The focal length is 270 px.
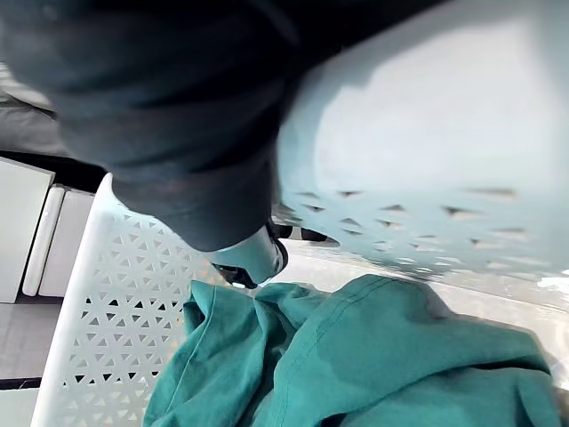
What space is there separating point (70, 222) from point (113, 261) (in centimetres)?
28.7

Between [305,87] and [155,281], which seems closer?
[305,87]

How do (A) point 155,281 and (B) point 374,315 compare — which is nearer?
(B) point 374,315

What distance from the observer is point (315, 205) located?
64 mm

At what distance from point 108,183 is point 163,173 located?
0.14 meters

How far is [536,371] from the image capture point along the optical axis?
0.10m

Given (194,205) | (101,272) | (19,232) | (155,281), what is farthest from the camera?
(19,232)

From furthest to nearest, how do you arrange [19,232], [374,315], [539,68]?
1. [19,232]
2. [374,315]
3. [539,68]

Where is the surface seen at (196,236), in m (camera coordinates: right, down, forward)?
(-0.020, 0.003, 0.067)

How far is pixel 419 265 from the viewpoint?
100mm

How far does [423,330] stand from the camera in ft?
0.37

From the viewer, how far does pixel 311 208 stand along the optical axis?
67 mm

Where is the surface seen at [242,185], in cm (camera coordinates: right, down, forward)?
(-0.8, -0.8, 5.8)

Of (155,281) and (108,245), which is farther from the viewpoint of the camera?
(155,281)

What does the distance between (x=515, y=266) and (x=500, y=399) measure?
0.06 m

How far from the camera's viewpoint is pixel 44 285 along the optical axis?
37.9cm

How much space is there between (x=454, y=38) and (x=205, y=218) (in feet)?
0.17

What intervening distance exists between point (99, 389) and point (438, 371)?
18.5 cm

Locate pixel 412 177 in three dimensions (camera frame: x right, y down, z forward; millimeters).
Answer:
(21, -7, 41)

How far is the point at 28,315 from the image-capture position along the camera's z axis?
1.143ft

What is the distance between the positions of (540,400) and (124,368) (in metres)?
0.21

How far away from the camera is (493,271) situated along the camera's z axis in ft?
0.26

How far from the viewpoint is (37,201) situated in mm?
367
